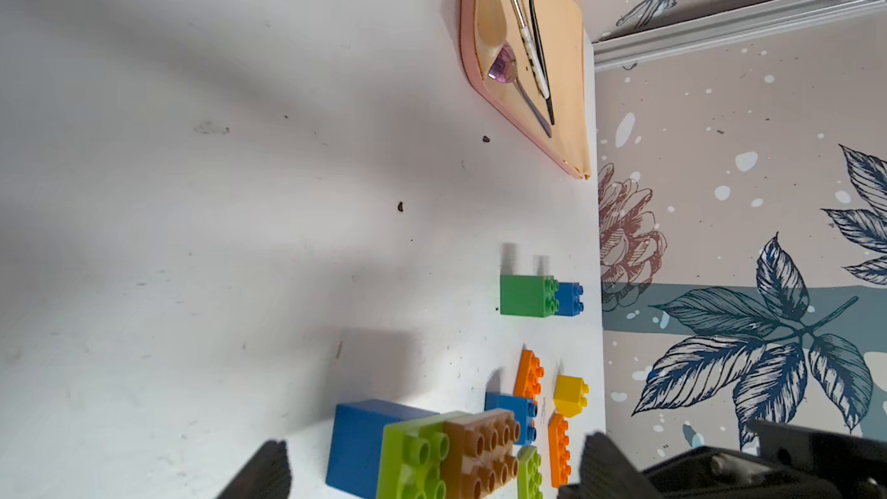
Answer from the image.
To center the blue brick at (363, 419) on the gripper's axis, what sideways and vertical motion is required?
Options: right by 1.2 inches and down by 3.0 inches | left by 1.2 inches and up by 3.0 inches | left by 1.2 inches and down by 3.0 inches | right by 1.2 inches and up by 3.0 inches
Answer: left by 1.2 inches and down by 3.0 inches
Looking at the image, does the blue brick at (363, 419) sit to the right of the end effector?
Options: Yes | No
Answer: No
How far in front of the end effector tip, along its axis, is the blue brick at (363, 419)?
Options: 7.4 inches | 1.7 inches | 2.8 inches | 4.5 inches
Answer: 2.8 inches
